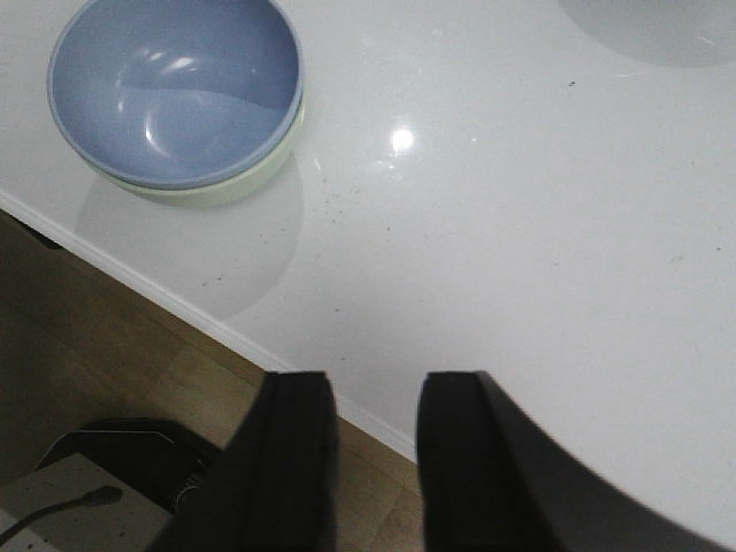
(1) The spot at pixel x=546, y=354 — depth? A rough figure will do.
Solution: about 327 millimeters
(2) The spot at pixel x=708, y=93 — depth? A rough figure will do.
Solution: about 393 millimeters
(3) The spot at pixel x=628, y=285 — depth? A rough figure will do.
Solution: about 342 millimeters
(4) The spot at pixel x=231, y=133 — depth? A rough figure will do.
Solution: about 358 millimeters
